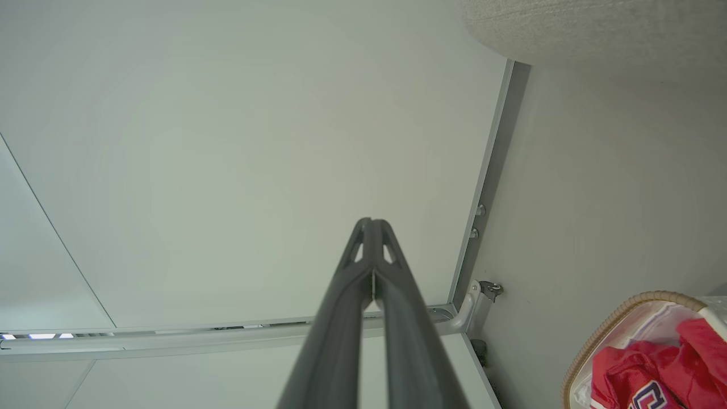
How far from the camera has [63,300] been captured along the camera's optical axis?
0.827 metres

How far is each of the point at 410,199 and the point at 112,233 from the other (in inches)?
33.09

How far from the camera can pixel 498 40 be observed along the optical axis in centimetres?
31.6

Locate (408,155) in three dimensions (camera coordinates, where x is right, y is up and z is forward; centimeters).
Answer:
(11.9, 18.8, 75.3)

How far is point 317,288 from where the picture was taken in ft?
3.151

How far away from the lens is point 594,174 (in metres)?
0.537

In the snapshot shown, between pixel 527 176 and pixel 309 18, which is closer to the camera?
pixel 309 18

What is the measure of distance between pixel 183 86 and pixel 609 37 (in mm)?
713

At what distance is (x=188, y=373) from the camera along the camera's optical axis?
83.1 centimetres

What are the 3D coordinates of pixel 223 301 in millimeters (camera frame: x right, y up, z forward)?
(-477, -259, 933)

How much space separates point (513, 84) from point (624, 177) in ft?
1.261

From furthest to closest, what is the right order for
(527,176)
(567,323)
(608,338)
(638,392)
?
1. (527,176)
2. (567,323)
3. (608,338)
4. (638,392)

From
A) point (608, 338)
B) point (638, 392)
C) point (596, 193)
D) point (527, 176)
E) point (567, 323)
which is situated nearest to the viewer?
point (638, 392)

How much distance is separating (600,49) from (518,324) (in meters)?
0.784

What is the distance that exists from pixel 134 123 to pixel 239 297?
0.583 meters

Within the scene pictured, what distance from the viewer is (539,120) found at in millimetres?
679

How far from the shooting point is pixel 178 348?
89.1 cm

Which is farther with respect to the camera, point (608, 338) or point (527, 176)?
point (527, 176)

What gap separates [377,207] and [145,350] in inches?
34.62

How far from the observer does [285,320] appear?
1025 mm

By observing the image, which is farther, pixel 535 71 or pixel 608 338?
pixel 535 71

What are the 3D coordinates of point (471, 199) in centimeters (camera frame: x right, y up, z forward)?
(32.8, 7.8, 85.9)

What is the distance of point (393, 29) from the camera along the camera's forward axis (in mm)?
597
